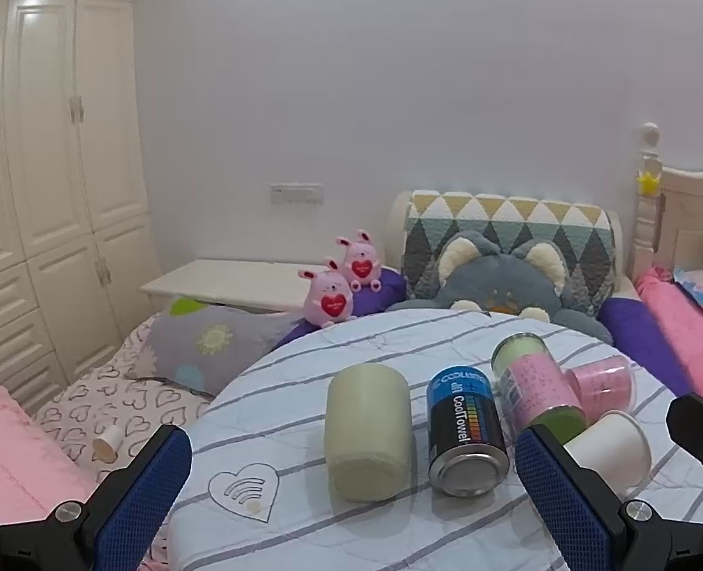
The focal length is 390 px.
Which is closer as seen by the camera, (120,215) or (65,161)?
(65,161)

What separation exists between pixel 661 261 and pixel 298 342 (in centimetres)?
121.0

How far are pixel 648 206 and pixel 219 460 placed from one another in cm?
131.0

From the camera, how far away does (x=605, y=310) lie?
35.40 inches

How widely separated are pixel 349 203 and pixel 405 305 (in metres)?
0.56

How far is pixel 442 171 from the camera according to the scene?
127.3 cm

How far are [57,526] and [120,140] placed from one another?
6.799 ft

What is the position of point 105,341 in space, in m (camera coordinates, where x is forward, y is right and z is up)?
(1.660, -1.219, -0.257)

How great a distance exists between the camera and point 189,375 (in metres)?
1.11

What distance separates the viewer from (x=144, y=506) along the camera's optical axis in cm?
7.2

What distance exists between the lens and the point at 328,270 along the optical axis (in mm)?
859

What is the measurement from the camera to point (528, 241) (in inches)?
40.80

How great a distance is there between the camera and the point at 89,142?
146.3 centimetres

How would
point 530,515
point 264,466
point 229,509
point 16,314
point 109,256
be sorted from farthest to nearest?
1. point 109,256
2. point 16,314
3. point 264,466
4. point 229,509
5. point 530,515

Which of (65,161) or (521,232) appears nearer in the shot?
(521,232)

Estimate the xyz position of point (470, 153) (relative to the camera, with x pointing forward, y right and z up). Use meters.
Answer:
(1.211, 0.392, 0.440)

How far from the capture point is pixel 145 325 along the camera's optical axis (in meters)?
1.43
